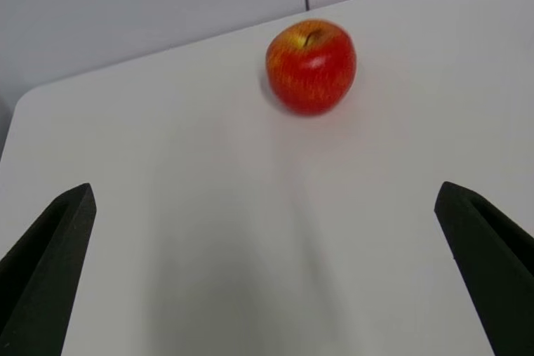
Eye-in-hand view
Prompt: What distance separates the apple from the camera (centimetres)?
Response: 38.2

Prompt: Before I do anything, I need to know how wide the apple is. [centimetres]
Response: 7.9

